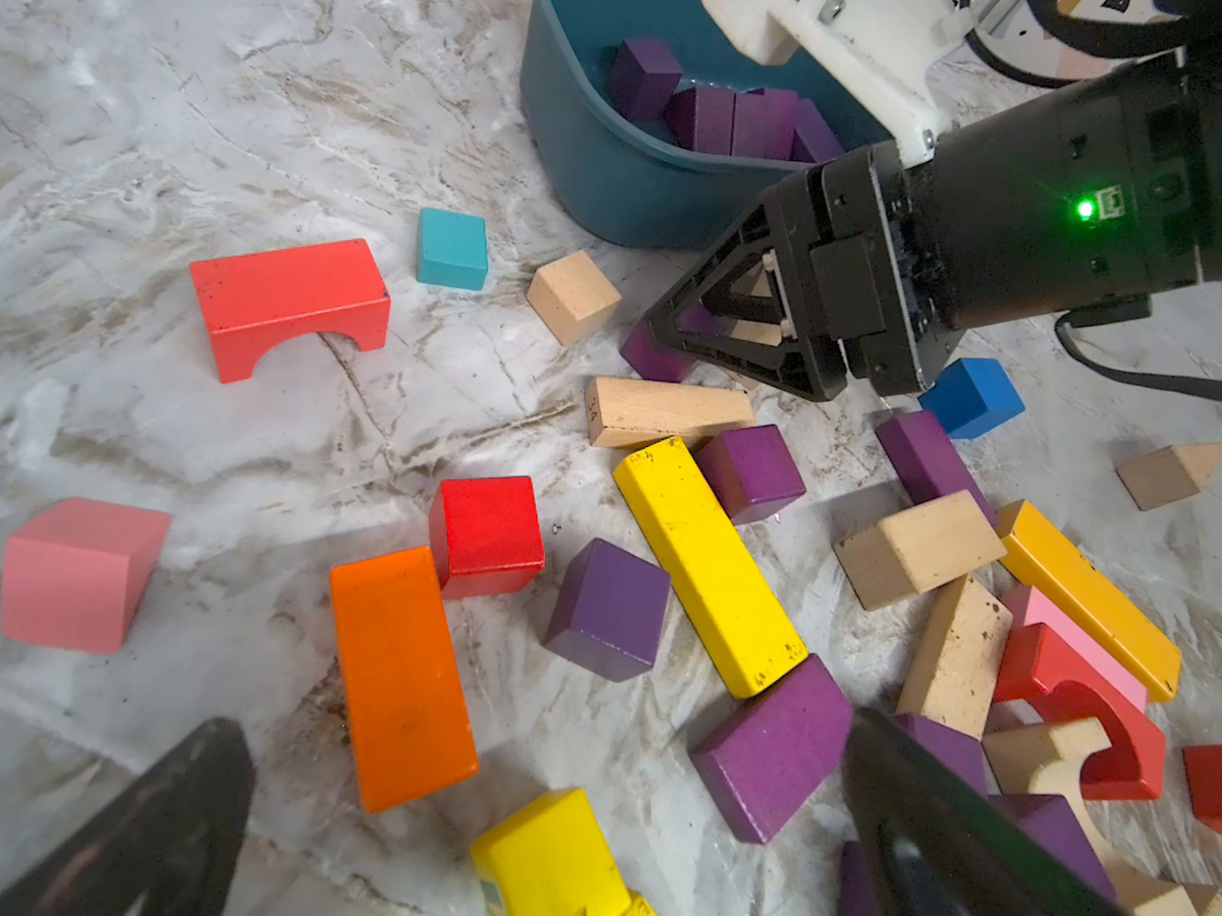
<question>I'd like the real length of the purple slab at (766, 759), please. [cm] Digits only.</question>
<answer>5.7</answer>
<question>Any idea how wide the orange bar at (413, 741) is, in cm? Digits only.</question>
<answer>2.8</answer>
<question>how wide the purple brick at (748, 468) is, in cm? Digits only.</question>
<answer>3.3</answer>
